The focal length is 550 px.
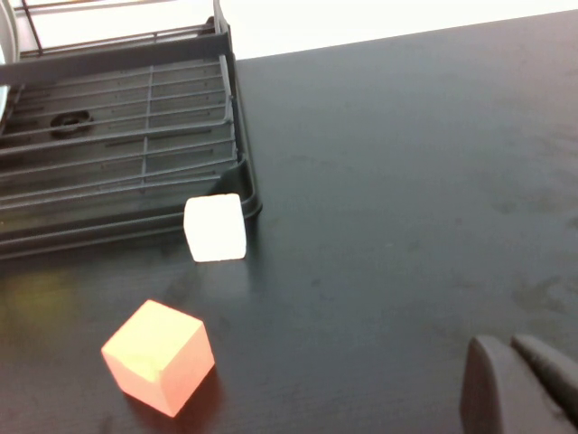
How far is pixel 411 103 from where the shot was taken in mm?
505

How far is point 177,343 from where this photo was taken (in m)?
0.277

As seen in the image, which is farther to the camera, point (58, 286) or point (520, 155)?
point (520, 155)

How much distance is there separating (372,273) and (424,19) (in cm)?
42.2

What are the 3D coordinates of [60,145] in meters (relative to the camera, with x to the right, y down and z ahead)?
(-0.184, -0.068, 0.448)

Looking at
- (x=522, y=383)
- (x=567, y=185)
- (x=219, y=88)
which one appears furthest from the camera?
(x=219, y=88)

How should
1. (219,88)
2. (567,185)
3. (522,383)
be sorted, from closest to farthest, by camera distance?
1. (522,383)
2. (567,185)
3. (219,88)

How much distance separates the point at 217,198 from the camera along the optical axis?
14.42 inches

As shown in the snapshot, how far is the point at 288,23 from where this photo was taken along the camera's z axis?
2.056ft

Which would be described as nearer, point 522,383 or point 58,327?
point 522,383

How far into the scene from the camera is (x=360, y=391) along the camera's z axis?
28.8cm

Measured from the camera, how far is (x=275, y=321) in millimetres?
326

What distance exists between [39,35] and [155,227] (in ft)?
1.095

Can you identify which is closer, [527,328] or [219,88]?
[527,328]

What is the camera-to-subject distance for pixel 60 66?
0.326m

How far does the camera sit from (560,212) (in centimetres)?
38.2

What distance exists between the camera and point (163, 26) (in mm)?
609

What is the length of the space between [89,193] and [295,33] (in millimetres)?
338

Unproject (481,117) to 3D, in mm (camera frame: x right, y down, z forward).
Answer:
(169, -97, 481)

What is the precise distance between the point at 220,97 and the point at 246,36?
0.441 feet

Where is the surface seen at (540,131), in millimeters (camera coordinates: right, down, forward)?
(209, -80, 457)

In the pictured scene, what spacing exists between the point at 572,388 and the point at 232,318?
0.252 m

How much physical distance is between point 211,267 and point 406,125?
22.4 cm
